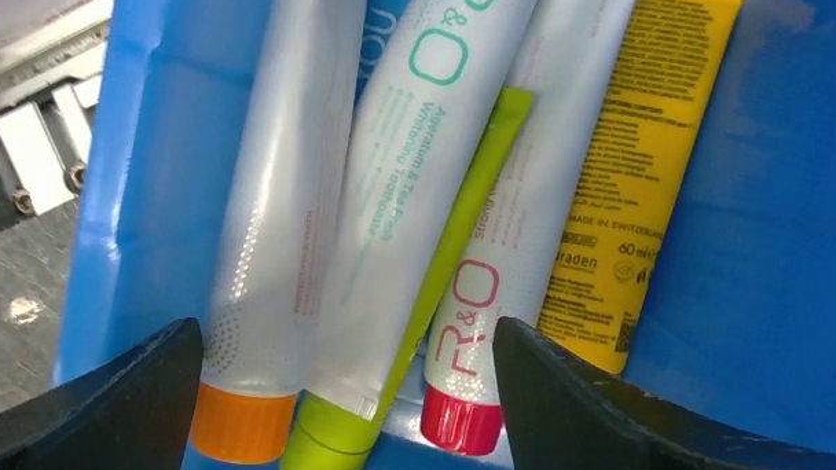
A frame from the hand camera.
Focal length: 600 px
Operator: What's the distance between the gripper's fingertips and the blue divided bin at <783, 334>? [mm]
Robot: 97
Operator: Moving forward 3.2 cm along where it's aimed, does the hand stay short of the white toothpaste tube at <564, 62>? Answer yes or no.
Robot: yes
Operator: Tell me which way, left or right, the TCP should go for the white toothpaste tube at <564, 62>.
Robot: right
